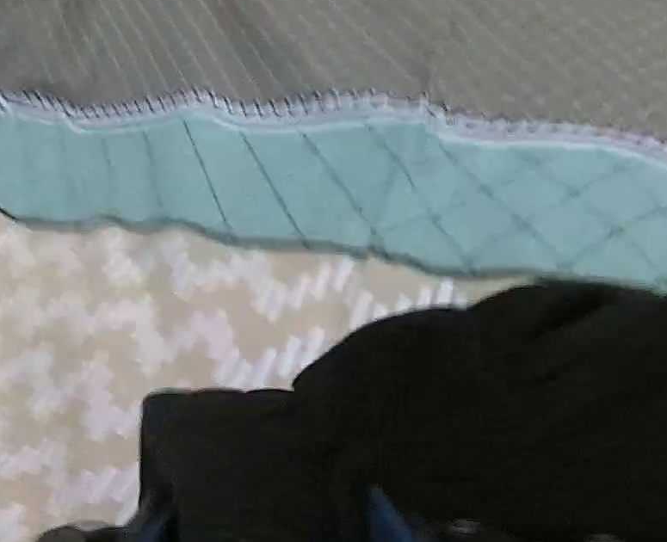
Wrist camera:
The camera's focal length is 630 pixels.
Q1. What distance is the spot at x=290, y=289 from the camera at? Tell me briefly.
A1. The z-distance from the camera to the spot at x=290, y=289 is 28.6 centimetres.

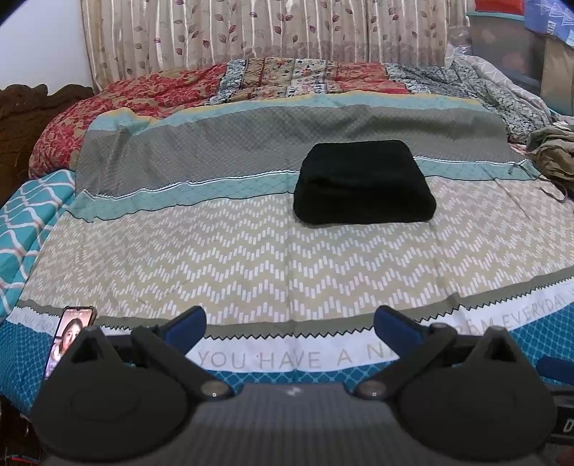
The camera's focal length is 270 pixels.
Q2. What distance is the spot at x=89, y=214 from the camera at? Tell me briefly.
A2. The z-distance from the camera to the spot at x=89, y=214 is 52.4 centimetres.

